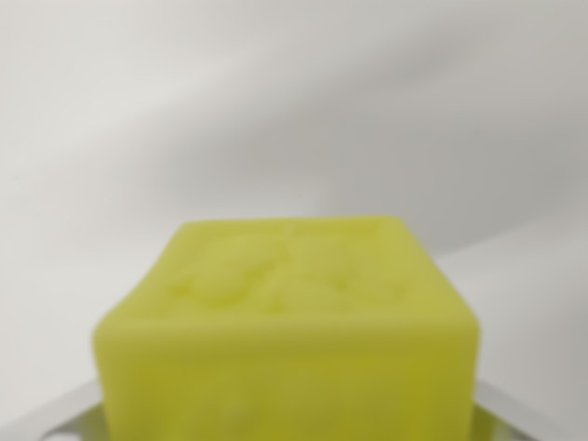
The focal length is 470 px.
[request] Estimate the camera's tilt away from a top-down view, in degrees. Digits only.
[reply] 15
